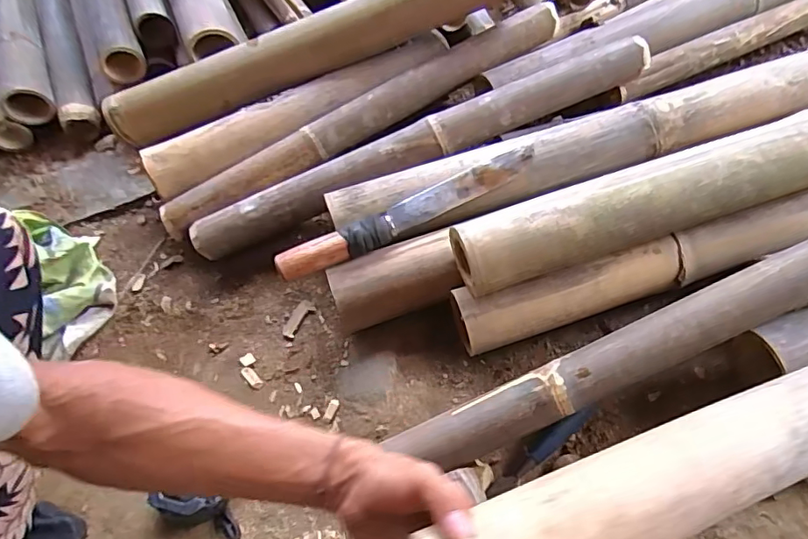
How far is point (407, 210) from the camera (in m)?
0.63
